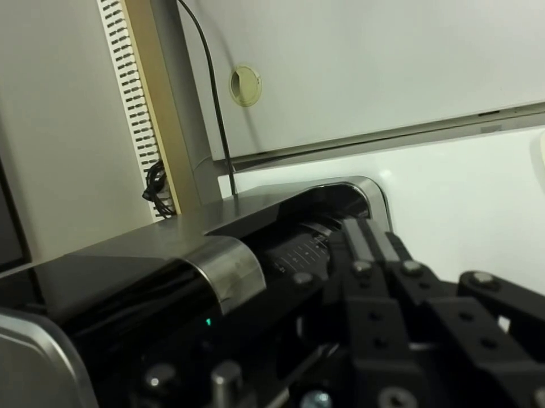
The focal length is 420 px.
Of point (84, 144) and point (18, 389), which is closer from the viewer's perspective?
point (18, 389)

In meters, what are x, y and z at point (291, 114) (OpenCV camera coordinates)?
(0.031, -0.144, 0.672)

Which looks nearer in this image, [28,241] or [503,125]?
[503,125]

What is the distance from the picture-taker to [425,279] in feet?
0.401

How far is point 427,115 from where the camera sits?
545 millimetres

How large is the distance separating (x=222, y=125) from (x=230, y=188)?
20.6cm

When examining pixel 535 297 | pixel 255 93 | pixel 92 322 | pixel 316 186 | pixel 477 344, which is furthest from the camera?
pixel 255 93

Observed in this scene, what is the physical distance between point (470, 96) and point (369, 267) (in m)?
0.466

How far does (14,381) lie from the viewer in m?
0.226

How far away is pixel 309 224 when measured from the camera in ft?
1.407

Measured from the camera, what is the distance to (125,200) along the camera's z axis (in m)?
0.666

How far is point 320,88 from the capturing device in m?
0.634

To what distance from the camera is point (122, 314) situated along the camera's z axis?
21.5cm

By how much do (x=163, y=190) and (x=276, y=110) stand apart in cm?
22.5

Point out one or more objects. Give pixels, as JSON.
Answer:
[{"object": "coffee maker", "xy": [149, 243]}]

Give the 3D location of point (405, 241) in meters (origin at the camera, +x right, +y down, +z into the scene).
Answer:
(0.146, 0.042, 0.453)

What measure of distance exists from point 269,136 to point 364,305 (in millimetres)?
620

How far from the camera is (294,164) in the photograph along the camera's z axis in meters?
0.535
